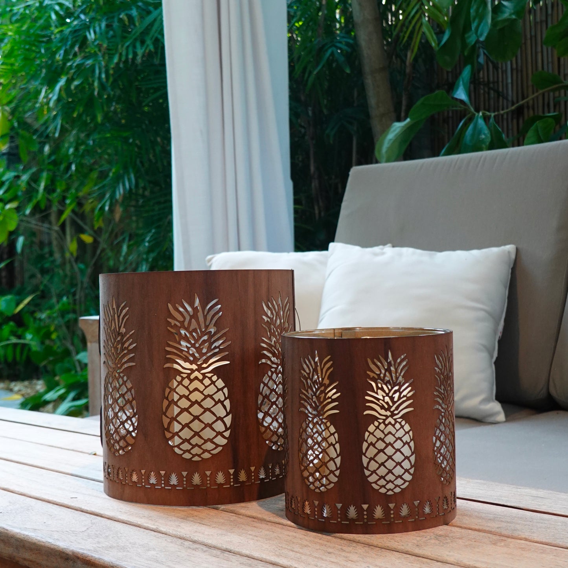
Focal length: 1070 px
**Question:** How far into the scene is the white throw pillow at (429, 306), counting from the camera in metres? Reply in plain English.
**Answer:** The camera depth at the white throw pillow at (429, 306) is 2.2 m.

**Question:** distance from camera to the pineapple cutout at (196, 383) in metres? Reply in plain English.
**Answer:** In camera coordinates, the pineapple cutout at (196, 383) has a depth of 1.2 m.

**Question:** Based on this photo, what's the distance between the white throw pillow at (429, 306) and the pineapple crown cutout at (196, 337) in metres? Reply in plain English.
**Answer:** The 3D distance between the white throw pillow at (429, 306) and the pineapple crown cutout at (196, 337) comes to 1.0 m.

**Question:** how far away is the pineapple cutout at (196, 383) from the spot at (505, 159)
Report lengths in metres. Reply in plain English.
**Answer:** As the crow flies, the spot at (505, 159) to the pineapple cutout at (196, 383) is 1.4 m.

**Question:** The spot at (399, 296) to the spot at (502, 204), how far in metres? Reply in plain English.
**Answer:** Measured in 3D, the distance from the spot at (399, 296) to the spot at (502, 204) is 0.4 m.

